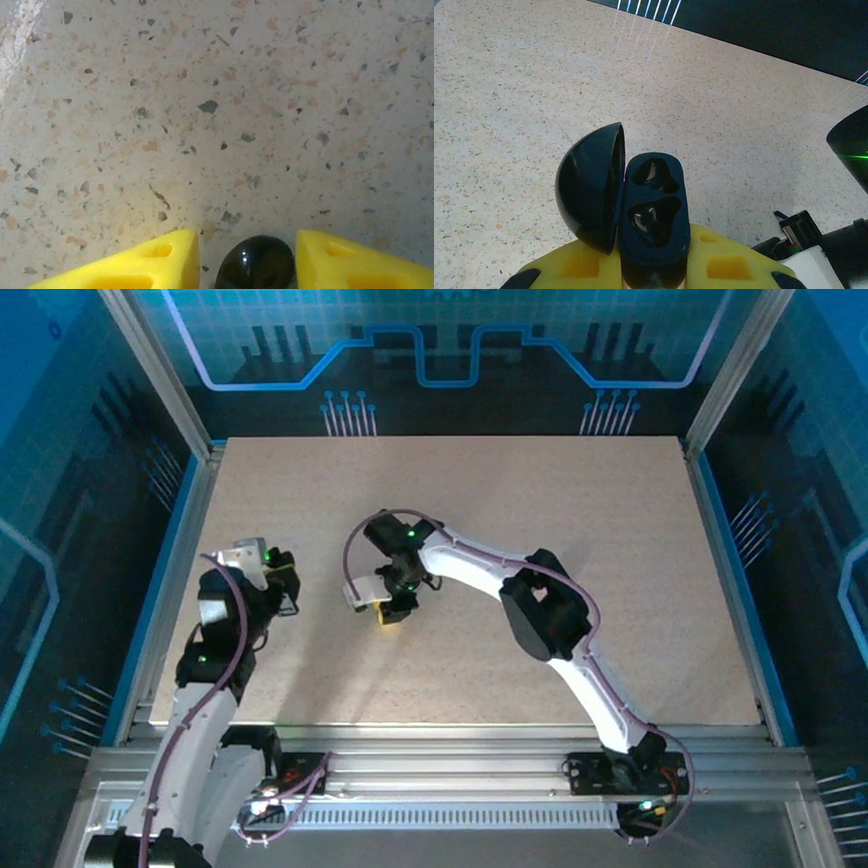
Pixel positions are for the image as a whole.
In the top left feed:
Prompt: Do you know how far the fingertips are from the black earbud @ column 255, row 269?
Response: 0.5 centimeters

